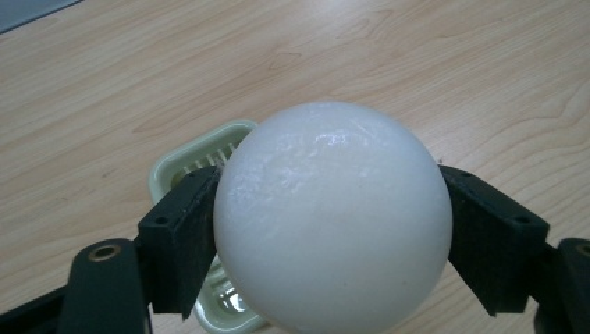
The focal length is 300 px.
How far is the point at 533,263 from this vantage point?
67 millimetres

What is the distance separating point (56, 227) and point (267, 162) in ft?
0.737

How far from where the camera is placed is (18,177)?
0.236 meters

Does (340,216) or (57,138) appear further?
(57,138)

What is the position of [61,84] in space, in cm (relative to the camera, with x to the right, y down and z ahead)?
(-21.0, -7.5, 26.9)

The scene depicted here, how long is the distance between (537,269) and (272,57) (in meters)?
0.246

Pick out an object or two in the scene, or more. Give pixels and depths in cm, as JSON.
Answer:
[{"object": "pale green slotted dish", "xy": [198, 157], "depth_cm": 20.8}, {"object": "white ball", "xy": [333, 215], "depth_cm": 7.1}]

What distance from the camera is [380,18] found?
27.8 cm

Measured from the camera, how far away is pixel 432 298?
187 mm

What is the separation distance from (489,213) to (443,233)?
1.2cm

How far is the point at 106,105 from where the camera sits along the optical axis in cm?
25.8

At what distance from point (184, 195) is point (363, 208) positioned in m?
0.046

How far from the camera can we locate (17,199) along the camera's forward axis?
229mm

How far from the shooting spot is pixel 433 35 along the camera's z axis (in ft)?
0.875

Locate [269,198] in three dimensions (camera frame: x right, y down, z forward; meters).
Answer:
(-0.006, 0.008, 0.074)

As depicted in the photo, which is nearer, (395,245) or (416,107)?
(395,245)

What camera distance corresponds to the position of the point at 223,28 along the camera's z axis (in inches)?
11.20

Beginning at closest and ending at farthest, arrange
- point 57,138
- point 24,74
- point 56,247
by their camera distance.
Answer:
point 56,247, point 57,138, point 24,74
